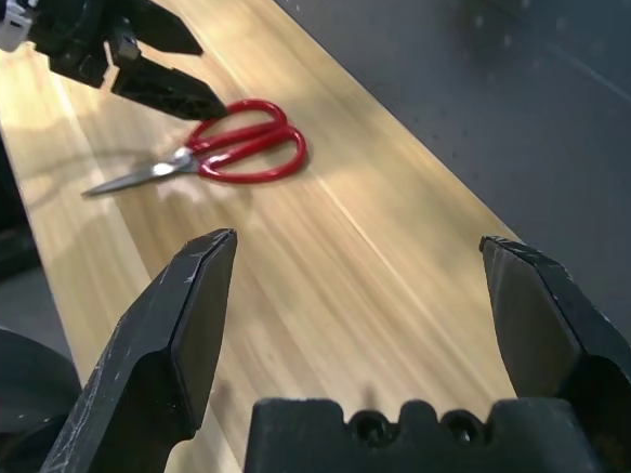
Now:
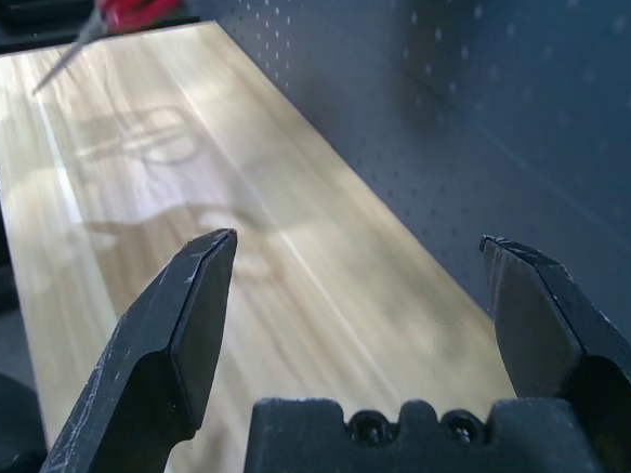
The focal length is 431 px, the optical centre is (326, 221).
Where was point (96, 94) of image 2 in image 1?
hidden
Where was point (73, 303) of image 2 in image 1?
[100, 259]
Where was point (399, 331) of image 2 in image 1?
[454, 282]
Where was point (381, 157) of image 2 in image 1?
[425, 94]
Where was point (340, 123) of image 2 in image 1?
[375, 59]
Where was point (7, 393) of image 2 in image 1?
[33, 354]
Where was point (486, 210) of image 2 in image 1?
[556, 146]
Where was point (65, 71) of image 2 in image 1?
hidden
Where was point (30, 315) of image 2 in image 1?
[56, 272]
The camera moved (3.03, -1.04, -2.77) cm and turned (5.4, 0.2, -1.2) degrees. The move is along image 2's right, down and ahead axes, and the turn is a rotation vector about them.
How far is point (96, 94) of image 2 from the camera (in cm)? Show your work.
Same point in image 1: hidden, so can't triangulate
Estimated depth ~ 46.0 cm
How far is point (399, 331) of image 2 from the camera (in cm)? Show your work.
Same point in image 1: (454, 282)
Lens distortion: small
Corrected for the turn = (454, 282) rotated by (-5.4, -0.2, 1.2) degrees = (453, 327)
Disparity in x = 453 - 399 = 54 px
Pixels from centre = 453 - 326 = 127 px
Depth = (focal length * move right - pixels from centre * move ahead) / disparity = (431 * 3.03 - 127 * (-2.77)) / 54 = (1305.93 - (-351.79)) / 54 = 1657.72 / 54 = 30.7 cm
